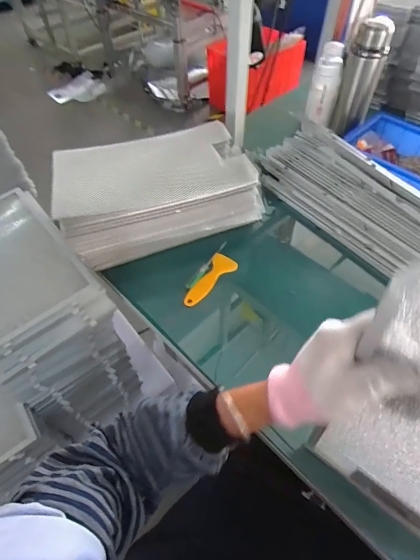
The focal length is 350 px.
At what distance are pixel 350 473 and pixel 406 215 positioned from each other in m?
0.468

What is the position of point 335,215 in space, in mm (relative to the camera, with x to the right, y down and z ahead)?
(255, -131, 706)

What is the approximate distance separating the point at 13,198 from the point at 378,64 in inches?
34.84

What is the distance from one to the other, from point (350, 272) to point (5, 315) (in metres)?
1.060

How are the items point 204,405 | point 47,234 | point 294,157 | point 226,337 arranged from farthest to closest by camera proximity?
point 226,337 > point 47,234 > point 294,157 > point 204,405

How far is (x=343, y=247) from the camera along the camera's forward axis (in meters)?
0.702

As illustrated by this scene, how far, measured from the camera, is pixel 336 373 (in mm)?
257

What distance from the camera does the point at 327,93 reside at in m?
0.852

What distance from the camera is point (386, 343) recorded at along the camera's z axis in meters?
0.243

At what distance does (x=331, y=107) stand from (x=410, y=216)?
39.7 cm

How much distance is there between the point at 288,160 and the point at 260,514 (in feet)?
2.252

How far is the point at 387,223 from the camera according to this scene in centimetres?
66.8

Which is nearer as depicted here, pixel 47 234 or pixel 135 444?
pixel 135 444

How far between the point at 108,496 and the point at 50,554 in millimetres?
81

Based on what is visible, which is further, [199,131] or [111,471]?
[199,131]

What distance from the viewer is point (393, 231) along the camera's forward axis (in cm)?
66.3

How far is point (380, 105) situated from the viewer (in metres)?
1.042

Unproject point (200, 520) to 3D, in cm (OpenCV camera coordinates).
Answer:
(-1.4, 34.6, 50.3)

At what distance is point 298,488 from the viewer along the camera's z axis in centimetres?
53.4

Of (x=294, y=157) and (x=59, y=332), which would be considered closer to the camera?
(x=59, y=332)

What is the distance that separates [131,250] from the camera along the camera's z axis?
2.170ft

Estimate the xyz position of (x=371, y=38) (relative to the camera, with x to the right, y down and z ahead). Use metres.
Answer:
(0.350, -0.524, 0.756)

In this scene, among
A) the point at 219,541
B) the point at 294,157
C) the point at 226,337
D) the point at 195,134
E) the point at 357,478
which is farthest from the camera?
the point at 226,337
